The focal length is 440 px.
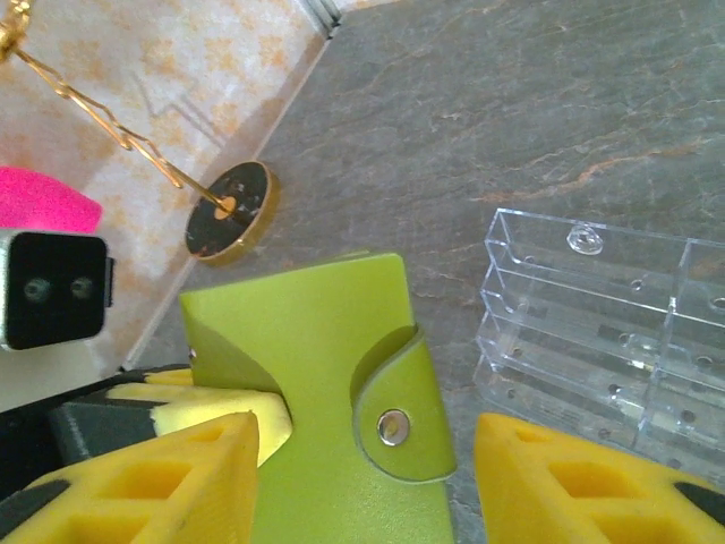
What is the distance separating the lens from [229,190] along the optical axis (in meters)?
0.602

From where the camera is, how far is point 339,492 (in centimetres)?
13.8

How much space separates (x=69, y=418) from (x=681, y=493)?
15.4 centimetres

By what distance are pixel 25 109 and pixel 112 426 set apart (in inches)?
21.47

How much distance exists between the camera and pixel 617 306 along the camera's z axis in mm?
239

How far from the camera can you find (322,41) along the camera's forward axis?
30.65 inches

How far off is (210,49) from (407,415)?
0.679 meters

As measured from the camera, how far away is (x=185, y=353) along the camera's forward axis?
52.6cm

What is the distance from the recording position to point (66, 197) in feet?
1.536

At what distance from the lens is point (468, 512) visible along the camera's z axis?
0.293 metres

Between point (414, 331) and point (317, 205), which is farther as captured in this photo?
point (317, 205)

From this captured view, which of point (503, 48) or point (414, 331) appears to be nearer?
point (414, 331)

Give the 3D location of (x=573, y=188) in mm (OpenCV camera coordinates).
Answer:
(169, -65, 361)

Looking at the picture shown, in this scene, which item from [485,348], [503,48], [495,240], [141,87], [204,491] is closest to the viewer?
[204,491]

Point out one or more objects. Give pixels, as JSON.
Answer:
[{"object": "clear plastic tray", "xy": [589, 329]}]

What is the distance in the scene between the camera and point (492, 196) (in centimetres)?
40.0

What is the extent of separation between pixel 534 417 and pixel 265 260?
344 millimetres

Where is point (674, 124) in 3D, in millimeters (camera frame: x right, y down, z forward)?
(240, -112, 342)
